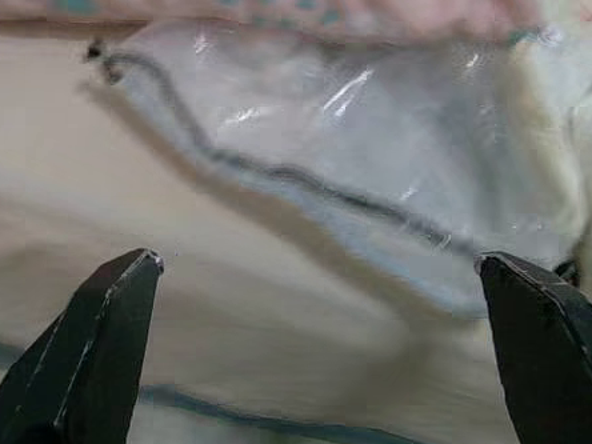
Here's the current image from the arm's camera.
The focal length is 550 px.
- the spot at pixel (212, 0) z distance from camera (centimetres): 39
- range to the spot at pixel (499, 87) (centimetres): 43
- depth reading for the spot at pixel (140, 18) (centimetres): 41
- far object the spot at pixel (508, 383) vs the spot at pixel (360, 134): spot at pixel (360, 134)
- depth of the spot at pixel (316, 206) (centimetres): 37
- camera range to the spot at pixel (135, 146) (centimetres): 37
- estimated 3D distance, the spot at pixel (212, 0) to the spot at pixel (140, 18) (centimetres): 6
